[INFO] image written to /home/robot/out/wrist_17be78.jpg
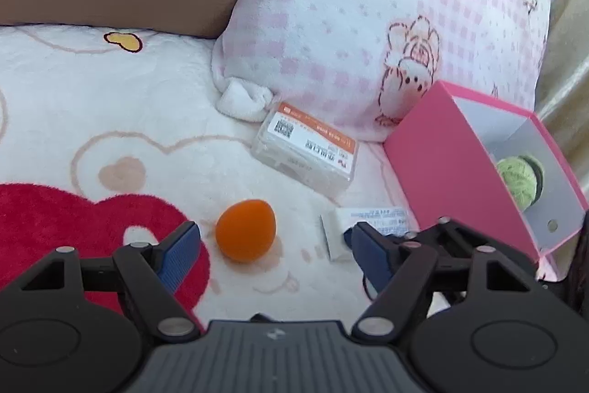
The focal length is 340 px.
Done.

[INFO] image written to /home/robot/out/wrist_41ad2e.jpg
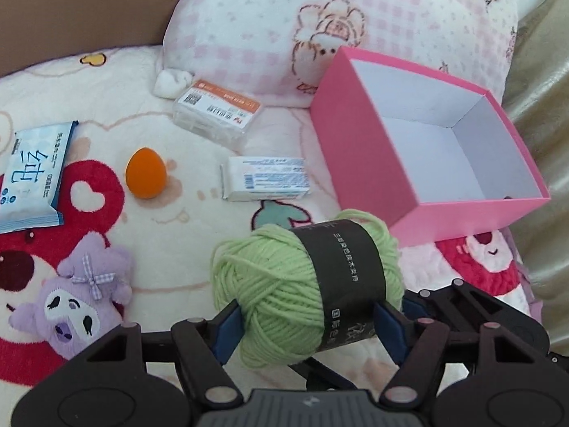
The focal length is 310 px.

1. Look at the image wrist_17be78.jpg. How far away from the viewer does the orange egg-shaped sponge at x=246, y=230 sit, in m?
0.211 m
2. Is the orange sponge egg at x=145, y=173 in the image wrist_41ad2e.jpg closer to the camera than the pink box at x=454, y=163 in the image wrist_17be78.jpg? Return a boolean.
true
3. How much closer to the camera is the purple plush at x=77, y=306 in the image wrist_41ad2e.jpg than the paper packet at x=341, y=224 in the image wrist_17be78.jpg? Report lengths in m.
0.097 m
